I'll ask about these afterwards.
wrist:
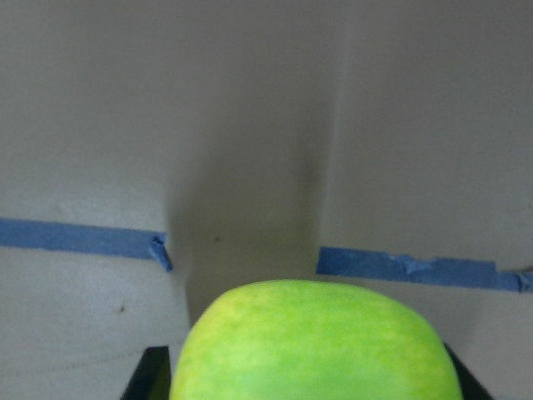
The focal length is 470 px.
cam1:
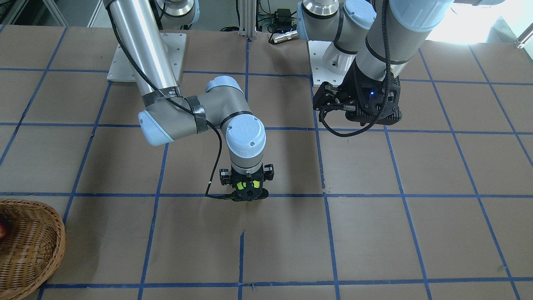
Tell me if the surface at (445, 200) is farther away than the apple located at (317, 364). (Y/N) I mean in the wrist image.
Y
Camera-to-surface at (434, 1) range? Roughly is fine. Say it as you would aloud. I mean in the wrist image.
fourteen centimetres
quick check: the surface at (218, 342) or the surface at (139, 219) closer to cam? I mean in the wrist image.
the surface at (218, 342)
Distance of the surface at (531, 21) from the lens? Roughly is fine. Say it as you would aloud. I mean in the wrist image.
fourteen centimetres
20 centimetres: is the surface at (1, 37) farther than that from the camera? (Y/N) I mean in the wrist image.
N
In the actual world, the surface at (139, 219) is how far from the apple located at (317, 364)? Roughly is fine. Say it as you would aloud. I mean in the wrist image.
eight centimetres
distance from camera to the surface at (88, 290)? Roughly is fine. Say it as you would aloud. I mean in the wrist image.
sixteen centimetres
